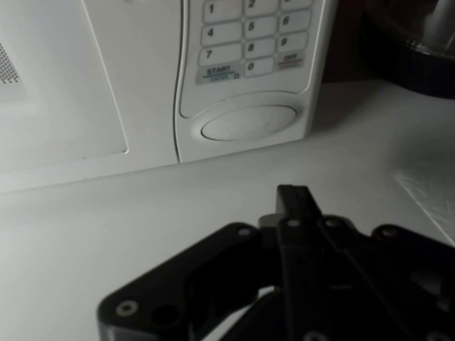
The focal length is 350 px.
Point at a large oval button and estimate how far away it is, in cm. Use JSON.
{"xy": [250, 123], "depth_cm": 22.9}
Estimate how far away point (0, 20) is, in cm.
15.1
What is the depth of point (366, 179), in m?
0.256
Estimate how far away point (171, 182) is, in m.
0.261
